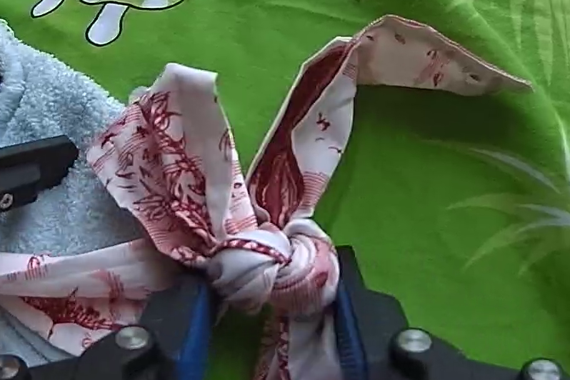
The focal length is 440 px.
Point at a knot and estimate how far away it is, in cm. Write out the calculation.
Pixel: (287, 269)
Endpoints: (211, 280), (337, 261)
Apparent size = √((337 - 211)² + (280 - 261)²) = 127 px
Physical size ≈ 3.0 cm
Depth = focal length · physical size / apparent size = 440 · 3.0 / 127 = 10.4 cm
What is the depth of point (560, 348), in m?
0.107
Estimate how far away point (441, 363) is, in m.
0.069
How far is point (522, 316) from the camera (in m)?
0.112
